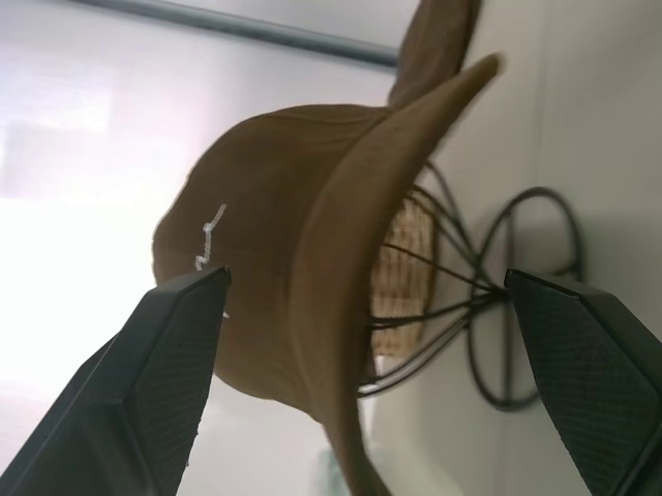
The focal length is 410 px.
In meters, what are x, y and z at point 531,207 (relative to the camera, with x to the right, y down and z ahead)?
(0.119, -0.025, 0.241)

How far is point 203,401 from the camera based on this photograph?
81 millimetres

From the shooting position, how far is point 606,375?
0.068 m

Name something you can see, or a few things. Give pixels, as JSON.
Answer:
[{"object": "black wire hat stand", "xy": [484, 300]}]

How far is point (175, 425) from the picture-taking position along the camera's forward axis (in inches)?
2.72

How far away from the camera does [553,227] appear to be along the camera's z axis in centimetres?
21.2

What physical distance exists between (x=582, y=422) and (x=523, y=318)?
0.027 meters

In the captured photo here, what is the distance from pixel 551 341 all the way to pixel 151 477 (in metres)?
0.078

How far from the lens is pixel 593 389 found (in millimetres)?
71

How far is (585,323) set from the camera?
0.239 feet

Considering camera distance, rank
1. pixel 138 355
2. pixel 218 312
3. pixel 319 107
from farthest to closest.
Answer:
pixel 319 107 → pixel 218 312 → pixel 138 355

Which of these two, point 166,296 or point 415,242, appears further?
point 415,242

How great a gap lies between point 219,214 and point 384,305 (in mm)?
243

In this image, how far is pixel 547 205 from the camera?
0.223 metres

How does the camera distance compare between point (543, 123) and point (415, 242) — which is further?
point (415, 242)

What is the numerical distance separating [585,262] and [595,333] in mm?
129

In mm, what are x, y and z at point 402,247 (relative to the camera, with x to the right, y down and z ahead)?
(69, -1, 388)

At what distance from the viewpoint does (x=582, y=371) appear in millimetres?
74
